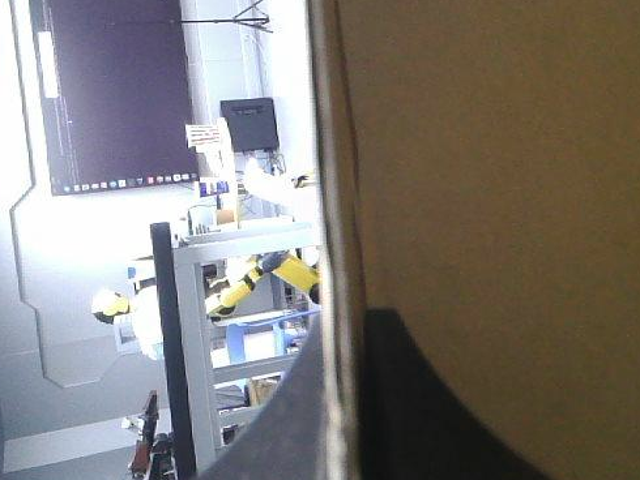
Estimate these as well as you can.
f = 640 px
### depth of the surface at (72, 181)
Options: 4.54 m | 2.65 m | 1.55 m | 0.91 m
4.54 m

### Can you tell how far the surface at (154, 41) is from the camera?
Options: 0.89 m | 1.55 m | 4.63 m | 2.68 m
4.63 m

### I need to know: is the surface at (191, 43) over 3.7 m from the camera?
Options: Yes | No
Yes

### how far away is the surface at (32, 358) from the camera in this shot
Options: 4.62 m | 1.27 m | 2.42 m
4.62 m

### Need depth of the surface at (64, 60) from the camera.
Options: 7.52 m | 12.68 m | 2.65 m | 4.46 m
4.46 m

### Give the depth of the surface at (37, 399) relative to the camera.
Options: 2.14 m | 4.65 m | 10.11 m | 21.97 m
4.65 m

